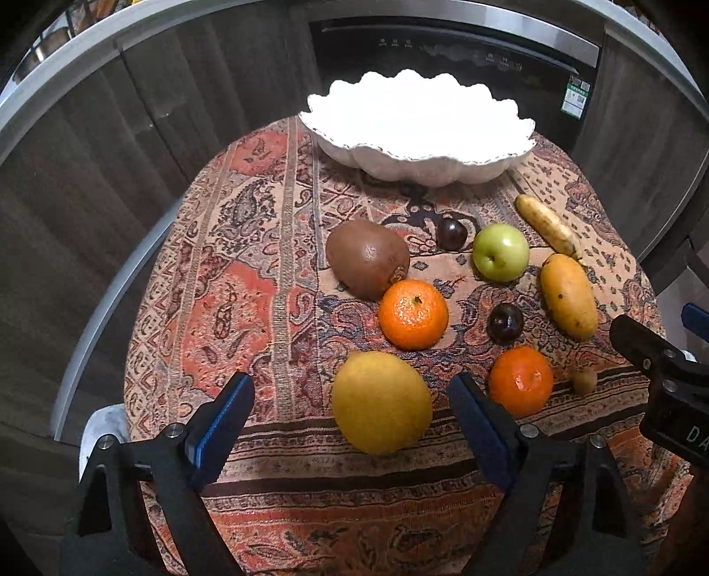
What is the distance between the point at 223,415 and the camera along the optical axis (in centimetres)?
8.0

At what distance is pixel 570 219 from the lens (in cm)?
22.9

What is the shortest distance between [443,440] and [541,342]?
0.359 ft

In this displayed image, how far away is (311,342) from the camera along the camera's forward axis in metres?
0.198

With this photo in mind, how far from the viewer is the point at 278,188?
29.1 cm

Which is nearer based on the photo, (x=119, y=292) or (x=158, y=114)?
(x=158, y=114)

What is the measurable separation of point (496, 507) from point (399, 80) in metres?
0.523

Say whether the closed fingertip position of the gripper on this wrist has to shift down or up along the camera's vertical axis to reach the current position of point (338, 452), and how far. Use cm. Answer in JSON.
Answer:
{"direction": "down", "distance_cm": 6.4}

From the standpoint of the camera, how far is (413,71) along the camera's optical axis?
311 millimetres

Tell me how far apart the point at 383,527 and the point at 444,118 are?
464 millimetres

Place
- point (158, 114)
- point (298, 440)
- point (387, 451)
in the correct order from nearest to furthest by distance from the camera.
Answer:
point (387, 451) → point (298, 440) → point (158, 114)

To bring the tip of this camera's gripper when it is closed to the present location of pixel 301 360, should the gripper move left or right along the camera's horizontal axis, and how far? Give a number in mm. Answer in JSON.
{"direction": "left", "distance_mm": 36}

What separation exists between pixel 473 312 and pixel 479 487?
0.129m

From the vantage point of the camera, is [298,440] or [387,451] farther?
[298,440]

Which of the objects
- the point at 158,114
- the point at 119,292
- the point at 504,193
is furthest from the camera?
the point at 119,292

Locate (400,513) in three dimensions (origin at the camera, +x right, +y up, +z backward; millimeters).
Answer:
(32, -135, -132)

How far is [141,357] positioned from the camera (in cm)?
20.6

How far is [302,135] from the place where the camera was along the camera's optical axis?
35.5 centimetres

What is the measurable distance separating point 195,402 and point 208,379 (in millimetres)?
23

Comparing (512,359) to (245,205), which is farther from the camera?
(245,205)

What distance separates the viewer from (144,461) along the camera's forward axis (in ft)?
0.167

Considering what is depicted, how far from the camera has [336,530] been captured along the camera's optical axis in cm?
13.0

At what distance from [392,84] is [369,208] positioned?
0.853 ft

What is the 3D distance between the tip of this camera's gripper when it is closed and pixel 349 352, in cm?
6.1

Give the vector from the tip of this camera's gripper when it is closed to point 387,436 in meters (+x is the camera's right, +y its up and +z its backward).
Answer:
(0.019, -0.035, 0.003)

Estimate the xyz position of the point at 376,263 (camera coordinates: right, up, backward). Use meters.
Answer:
(0.017, 0.025, -0.179)

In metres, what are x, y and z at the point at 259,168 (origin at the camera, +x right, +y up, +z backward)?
(-0.123, 0.180, -0.323)
